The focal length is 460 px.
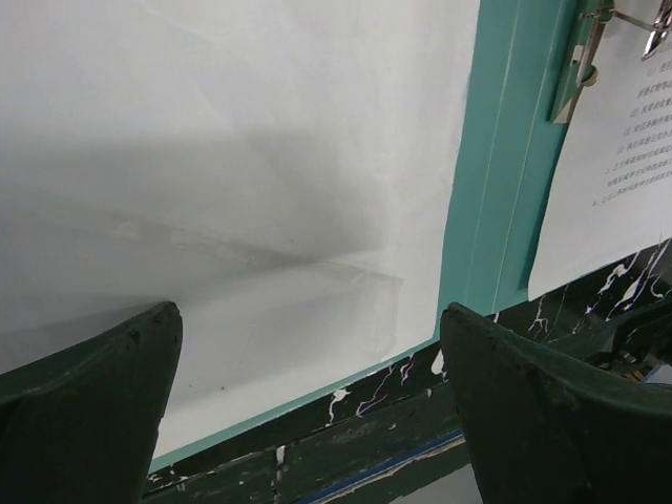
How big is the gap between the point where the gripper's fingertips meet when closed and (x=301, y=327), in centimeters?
3.4

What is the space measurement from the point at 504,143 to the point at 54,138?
0.509 feet

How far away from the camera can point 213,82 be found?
0.381 ft

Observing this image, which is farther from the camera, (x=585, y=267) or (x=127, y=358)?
(x=585, y=267)

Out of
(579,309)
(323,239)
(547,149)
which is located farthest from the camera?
(579,309)

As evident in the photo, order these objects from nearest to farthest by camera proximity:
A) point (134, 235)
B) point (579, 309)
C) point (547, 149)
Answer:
1. point (134, 235)
2. point (547, 149)
3. point (579, 309)

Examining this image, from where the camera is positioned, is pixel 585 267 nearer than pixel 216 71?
No

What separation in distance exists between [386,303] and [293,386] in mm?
55

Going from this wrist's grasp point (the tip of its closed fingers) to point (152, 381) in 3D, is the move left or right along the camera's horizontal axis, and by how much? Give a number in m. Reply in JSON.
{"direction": "left", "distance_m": 0.041}

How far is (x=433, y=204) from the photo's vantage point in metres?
0.180

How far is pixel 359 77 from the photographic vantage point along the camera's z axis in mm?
136

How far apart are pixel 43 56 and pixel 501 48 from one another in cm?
13.7

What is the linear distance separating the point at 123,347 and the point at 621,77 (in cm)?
21.3

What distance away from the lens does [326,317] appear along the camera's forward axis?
186 millimetres

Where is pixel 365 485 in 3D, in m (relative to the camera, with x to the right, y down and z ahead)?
(0.019, 0.153, 0.295)

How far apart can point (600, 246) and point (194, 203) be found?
0.766 feet

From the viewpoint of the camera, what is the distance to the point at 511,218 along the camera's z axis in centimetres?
21.1

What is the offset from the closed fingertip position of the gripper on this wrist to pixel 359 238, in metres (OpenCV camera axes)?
(0.018, -0.024, 0.022)

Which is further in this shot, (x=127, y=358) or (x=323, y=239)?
(x=323, y=239)

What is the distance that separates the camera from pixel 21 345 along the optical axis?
128 mm

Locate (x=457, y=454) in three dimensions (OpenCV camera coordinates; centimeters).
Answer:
(9.1, 15.2, 34.3)

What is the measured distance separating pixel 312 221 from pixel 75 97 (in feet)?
0.260

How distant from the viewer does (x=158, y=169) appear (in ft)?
0.397

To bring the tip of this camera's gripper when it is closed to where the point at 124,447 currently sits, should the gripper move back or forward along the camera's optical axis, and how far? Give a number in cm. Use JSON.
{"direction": "back", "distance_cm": 4.6}

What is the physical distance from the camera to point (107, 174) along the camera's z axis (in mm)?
115

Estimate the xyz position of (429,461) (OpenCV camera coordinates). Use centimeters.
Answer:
(6.7, 15.0, 32.5)

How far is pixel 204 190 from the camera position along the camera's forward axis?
0.131 m
